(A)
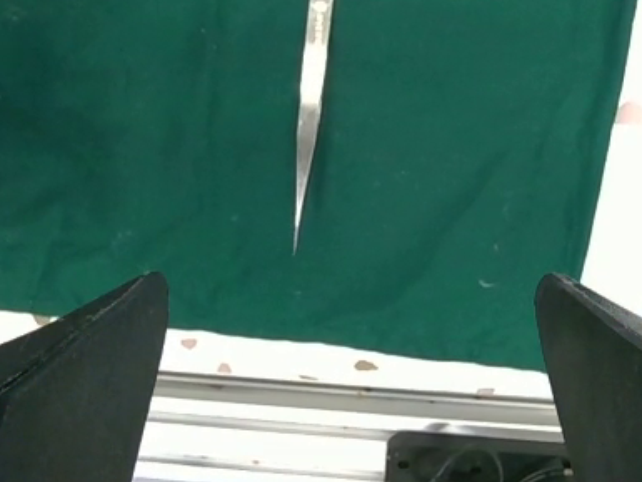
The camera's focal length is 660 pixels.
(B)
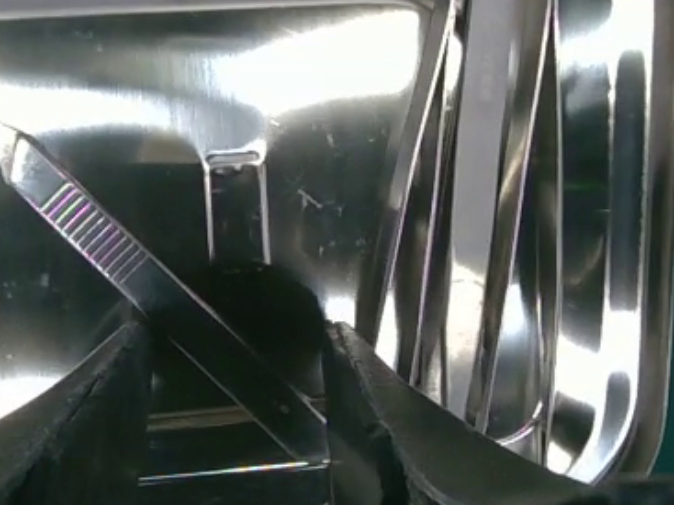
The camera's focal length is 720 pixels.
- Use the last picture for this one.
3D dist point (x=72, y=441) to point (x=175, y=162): 8 cm
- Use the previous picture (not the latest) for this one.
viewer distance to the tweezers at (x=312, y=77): 30 cm
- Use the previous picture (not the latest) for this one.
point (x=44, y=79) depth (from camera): 31 cm
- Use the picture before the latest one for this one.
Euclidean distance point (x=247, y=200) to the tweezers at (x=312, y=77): 7 cm
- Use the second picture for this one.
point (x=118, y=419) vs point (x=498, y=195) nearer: point (x=118, y=419)
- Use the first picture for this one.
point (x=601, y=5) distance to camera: 27 cm
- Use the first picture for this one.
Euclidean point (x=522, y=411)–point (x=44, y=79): 30 cm
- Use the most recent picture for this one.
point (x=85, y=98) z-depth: 14 cm
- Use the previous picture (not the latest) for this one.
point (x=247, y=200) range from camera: 33 cm
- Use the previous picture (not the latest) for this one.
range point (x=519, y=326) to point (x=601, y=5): 16 cm
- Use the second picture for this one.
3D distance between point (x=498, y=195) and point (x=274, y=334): 6 cm
